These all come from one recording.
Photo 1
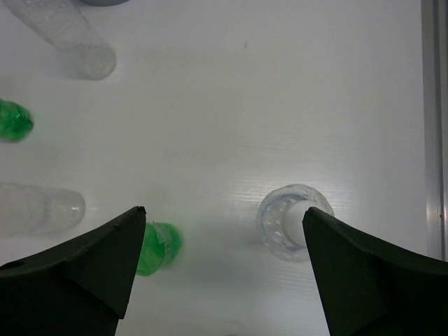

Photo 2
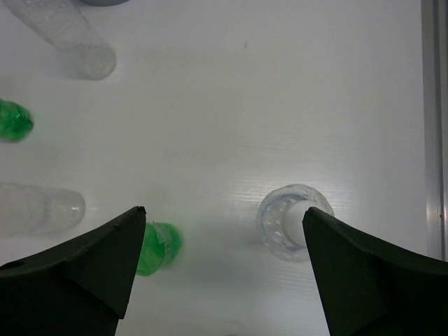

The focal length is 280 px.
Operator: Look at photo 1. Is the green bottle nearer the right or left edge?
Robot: left
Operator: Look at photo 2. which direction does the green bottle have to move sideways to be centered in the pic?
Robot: right
